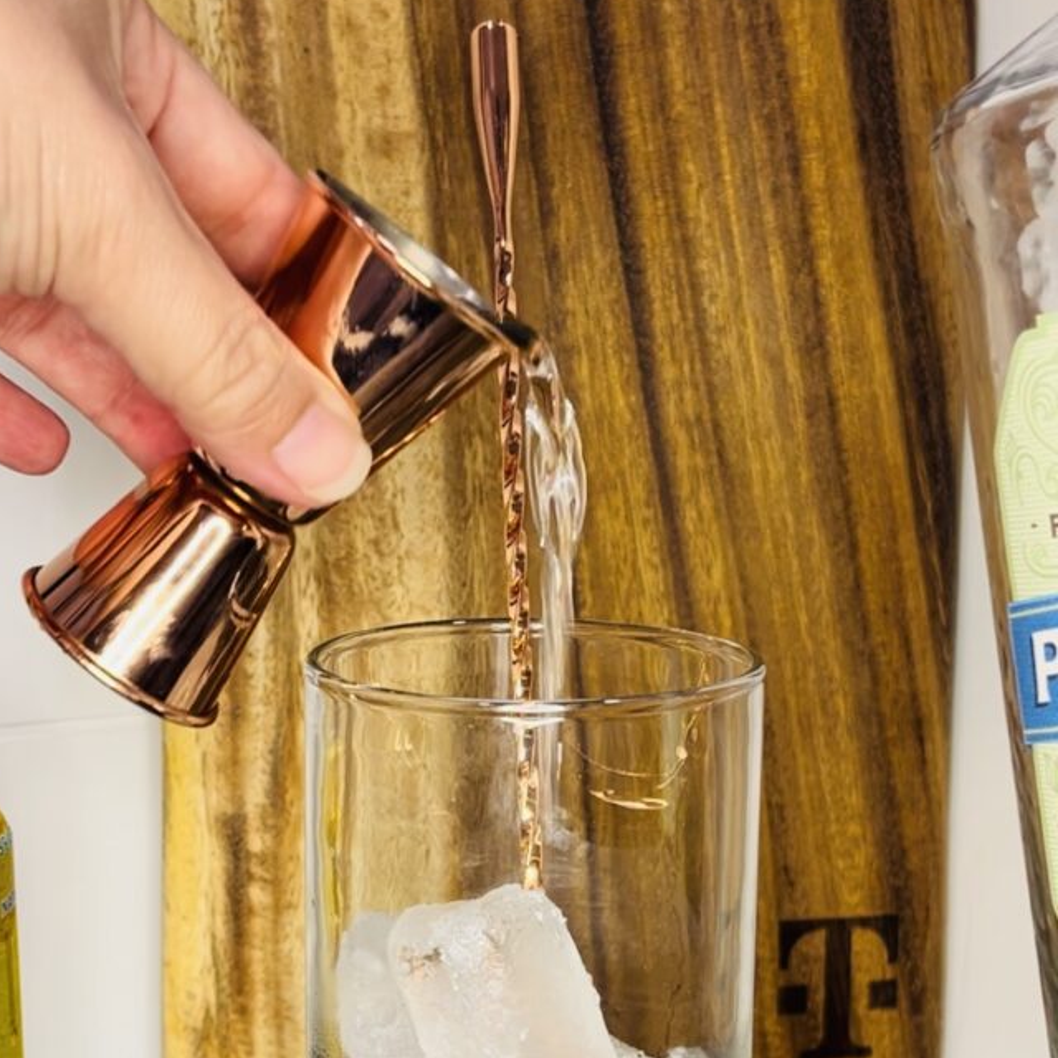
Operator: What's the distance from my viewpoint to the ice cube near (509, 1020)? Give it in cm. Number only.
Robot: 44.1
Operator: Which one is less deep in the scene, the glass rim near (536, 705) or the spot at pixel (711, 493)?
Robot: glass rim near (536, 705)
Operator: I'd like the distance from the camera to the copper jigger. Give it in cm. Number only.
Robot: 45.5
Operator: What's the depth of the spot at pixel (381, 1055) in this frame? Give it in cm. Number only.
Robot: 45.5
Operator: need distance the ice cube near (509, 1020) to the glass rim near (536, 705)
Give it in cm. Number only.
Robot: 5.0
